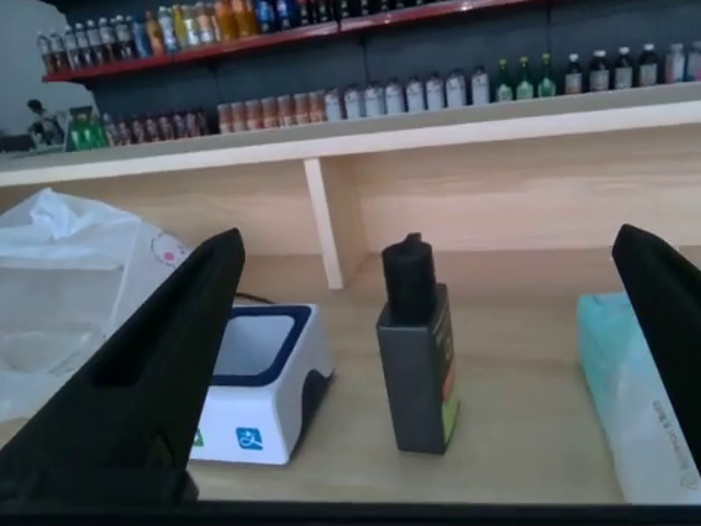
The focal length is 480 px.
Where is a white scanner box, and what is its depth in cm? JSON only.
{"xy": [259, 383], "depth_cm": 32.6}
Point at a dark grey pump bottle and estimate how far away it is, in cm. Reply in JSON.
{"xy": [416, 351], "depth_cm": 29.3}
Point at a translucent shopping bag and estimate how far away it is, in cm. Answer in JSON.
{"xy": [32, 306], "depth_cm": 54.9}
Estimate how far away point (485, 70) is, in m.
1.98
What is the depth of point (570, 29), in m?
1.86
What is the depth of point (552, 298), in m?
0.49
